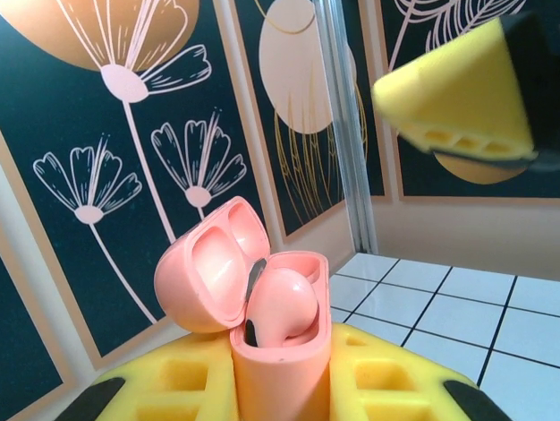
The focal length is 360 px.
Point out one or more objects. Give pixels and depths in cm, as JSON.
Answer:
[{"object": "open coral charging case", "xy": [281, 376], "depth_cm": 6.5}]

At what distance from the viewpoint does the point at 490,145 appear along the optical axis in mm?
139

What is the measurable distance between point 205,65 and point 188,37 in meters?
0.04

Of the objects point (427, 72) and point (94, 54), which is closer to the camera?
point (427, 72)

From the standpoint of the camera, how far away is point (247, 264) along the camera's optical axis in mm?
91

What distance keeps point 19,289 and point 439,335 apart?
1.682 feet

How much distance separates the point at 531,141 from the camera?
132 millimetres

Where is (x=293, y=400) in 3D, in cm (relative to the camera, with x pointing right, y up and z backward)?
(0.3, -3.6, -6.7)

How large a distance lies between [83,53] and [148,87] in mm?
79

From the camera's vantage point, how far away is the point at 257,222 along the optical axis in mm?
117

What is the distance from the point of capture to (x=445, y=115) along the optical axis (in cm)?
13.5

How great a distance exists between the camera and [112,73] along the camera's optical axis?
0.41 metres

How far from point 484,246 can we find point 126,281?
624 millimetres

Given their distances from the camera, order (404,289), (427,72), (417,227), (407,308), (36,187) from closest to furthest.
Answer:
(427,72) < (36,187) < (407,308) < (404,289) < (417,227)

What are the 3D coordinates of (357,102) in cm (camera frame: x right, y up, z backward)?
(16.0, 22.2, -73.0)

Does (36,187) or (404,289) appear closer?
(36,187)

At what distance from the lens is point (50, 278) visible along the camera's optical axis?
0.37m

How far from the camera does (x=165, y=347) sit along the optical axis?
0.240ft
